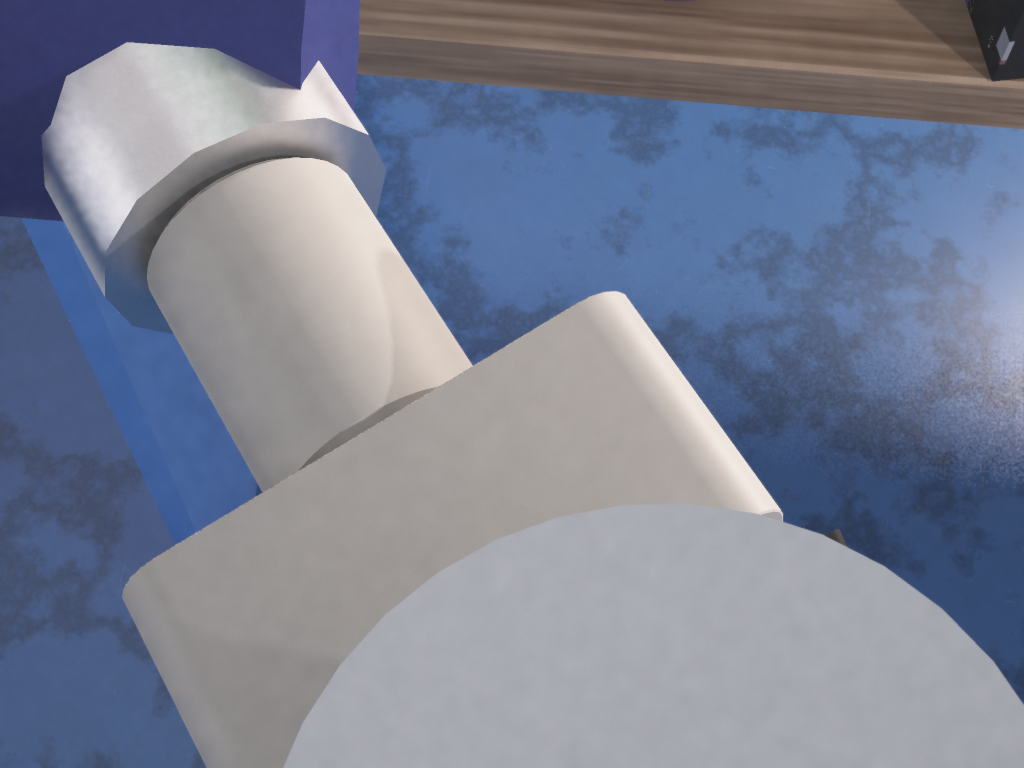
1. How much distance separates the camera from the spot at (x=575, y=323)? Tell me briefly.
About 34.0 centimetres.
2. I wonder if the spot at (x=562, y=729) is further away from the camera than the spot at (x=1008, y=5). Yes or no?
No
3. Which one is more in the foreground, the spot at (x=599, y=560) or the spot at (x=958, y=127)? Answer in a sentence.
I'd say the spot at (x=599, y=560).
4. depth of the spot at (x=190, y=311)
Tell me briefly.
Around 36.6 centimetres.
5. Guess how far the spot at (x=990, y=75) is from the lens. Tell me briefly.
Roughly 64.4 centimetres.
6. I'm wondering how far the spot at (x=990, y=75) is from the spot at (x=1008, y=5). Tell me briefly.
Best guess: 3.4 centimetres.
